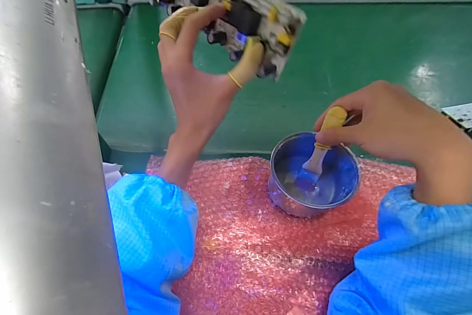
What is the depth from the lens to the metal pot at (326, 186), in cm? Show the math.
Opposite edges: (269, 174), (360, 174)
Real size parallel to the image plane ≈ 14.0 cm
Size in pixels = 360 − 269 = 91 px
Focal length ≈ 230 px
Distance = focal length × real size ÷ size in pixels = 230 × 14.0 ÷ 91 = 35.4 cm
